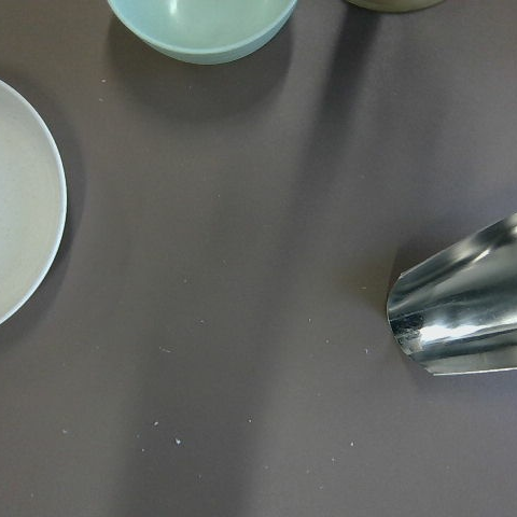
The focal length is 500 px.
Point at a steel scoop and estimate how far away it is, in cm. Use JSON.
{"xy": [513, 296], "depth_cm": 32.4}
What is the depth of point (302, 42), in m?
0.36
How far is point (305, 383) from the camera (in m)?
0.34
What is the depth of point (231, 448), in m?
0.34
